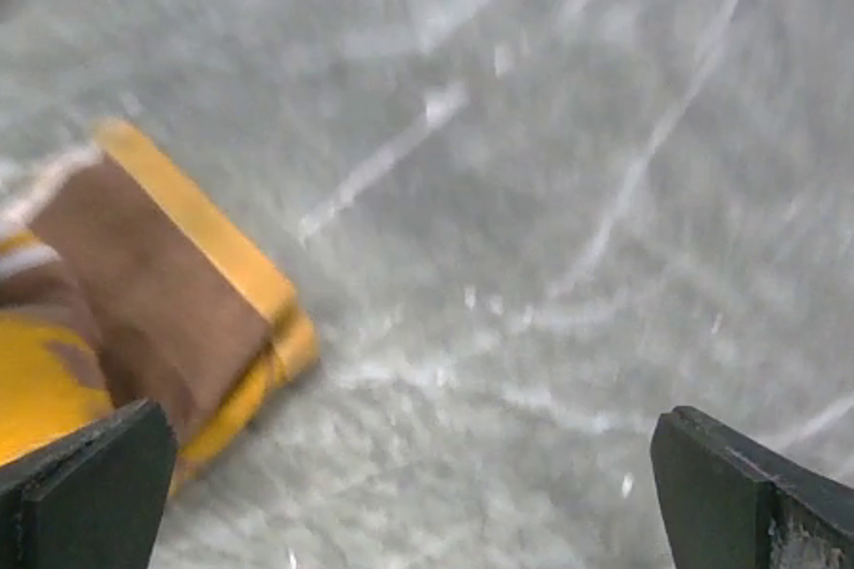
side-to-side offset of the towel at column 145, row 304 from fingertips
Left: 10.2 cm.

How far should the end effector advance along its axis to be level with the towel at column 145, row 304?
11.5 cm.

